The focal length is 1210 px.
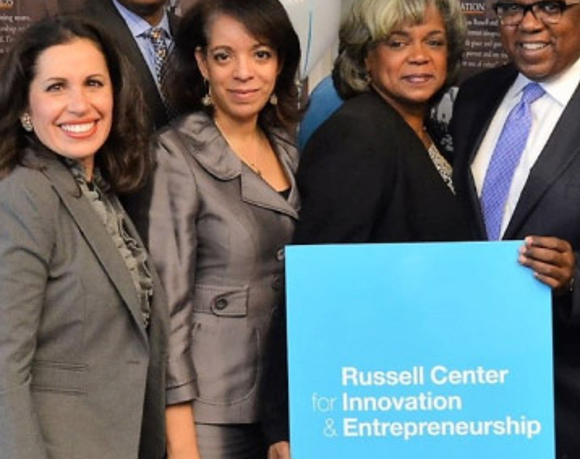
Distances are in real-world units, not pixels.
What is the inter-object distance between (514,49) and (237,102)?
2.21ft

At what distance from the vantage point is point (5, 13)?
13.6 ft

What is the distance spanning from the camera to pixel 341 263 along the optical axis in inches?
102

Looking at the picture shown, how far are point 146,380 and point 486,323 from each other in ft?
2.38

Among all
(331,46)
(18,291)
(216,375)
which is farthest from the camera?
(331,46)

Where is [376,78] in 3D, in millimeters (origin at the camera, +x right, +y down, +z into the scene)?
(209, -363, 2896)

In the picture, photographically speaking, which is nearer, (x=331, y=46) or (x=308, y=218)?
(x=308, y=218)

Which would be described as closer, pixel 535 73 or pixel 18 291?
pixel 18 291

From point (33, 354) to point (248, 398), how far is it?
58cm

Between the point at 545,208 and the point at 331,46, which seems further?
the point at 331,46

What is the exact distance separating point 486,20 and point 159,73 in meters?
1.50

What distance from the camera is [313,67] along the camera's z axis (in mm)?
4512

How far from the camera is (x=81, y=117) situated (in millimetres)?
2436

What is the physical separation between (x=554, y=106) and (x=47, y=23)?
46.2 inches

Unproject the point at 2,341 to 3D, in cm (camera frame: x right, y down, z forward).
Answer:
(-53, 20, 229)

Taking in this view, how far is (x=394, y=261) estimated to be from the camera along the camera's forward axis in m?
2.58

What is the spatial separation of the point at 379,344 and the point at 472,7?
2.16 meters

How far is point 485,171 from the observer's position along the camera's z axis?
2903 millimetres

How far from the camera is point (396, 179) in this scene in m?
2.70

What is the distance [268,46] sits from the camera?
2.72 m

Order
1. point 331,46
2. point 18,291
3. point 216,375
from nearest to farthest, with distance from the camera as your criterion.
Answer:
1. point 18,291
2. point 216,375
3. point 331,46

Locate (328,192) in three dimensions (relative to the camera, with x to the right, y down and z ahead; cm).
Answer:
(8, -8, 266)

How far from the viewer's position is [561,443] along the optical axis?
278 cm
